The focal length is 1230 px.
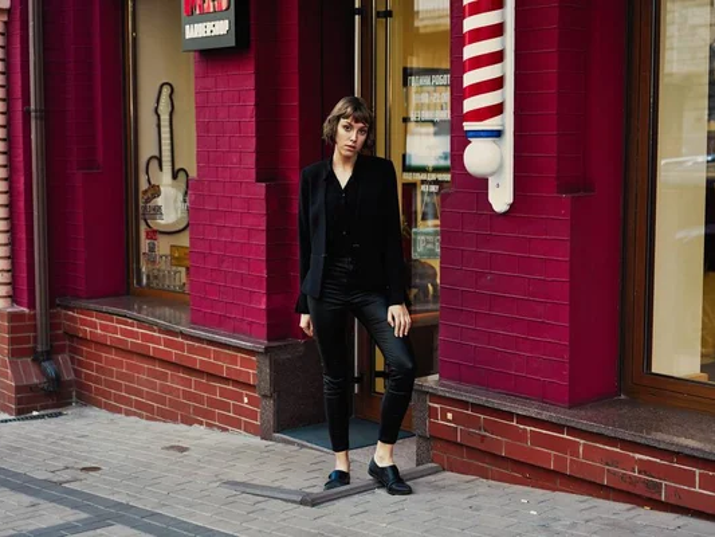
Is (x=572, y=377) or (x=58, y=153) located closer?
(x=572, y=377)

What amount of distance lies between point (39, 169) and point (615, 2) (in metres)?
5.08

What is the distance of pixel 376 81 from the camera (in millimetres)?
7836

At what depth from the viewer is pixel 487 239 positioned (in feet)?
20.8

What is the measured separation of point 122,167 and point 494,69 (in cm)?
455

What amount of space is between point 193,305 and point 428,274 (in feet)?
5.50

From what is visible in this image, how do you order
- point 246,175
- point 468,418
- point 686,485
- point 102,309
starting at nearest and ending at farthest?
point 686,485
point 468,418
point 246,175
point 102,309

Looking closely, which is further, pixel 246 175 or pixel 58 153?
pixel 58 153

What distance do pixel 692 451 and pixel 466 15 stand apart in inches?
94.2

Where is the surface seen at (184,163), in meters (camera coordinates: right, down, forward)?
(-1.33, -0.81, 9.50)

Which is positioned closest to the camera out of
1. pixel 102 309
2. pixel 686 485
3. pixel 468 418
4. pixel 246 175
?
pixel 686 485

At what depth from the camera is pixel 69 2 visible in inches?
377

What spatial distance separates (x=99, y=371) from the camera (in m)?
9.41

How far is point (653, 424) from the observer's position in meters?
5.68

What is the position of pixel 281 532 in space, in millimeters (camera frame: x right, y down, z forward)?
(-352, 1214, 5688)

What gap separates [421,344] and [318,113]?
1.59 m

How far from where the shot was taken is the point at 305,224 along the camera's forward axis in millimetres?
6223

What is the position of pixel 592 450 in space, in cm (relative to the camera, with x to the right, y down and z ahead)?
(110, 85, 578)

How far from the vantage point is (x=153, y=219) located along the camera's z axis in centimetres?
978

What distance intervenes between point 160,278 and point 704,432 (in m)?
5.24

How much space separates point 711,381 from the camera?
5.94m

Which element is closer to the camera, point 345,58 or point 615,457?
point 615,457

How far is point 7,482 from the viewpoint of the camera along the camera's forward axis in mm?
7060
